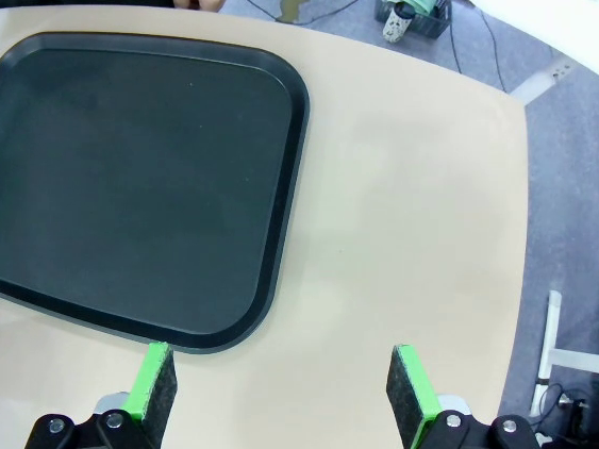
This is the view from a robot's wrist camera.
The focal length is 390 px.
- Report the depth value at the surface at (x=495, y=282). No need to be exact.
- 13 in
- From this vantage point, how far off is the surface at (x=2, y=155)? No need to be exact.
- 12 in
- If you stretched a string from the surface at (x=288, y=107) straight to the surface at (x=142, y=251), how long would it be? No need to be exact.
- 7 in
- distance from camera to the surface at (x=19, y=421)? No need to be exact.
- 10 in
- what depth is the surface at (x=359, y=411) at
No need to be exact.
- 12 in
